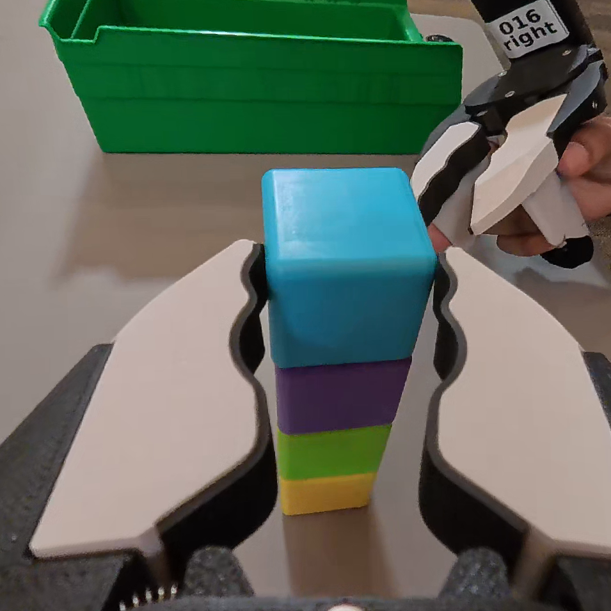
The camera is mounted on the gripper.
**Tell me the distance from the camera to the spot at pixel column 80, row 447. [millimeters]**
78 mm

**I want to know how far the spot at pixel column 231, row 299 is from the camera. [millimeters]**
107 mm

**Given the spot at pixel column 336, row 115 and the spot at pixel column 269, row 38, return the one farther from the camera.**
the spot at pixel column 336, row 115

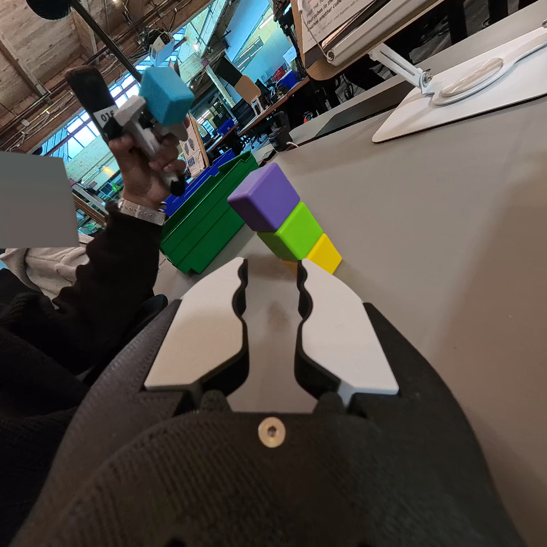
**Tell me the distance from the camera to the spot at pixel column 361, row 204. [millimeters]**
297 mm

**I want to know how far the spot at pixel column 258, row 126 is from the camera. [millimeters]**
2881 mm

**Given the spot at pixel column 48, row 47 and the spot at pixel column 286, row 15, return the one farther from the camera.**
the spot at pixel column 48, row 47

